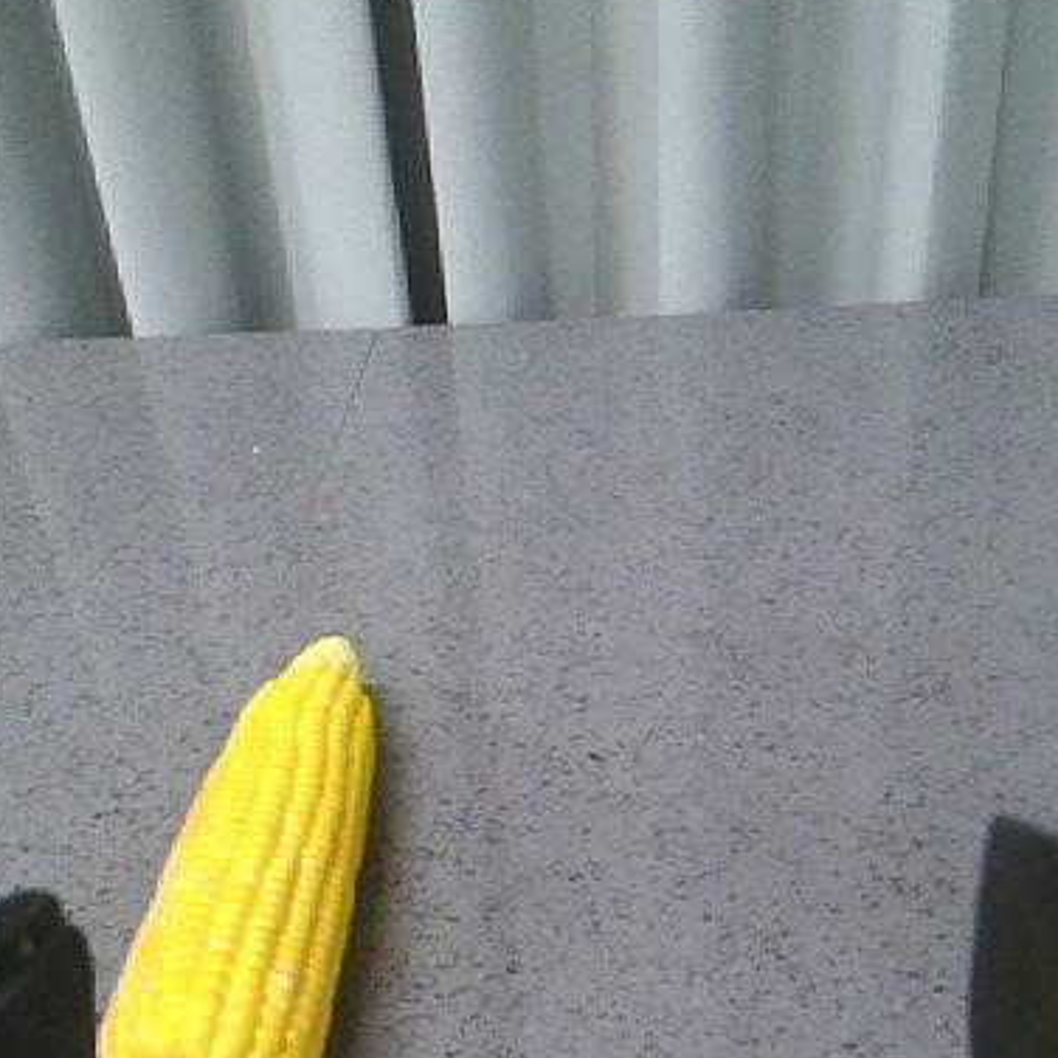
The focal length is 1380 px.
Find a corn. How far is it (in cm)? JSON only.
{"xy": [215, 1028], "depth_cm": 30.6}
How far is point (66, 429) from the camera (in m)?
0.674
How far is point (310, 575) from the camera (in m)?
0.544
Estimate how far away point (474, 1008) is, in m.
0.360
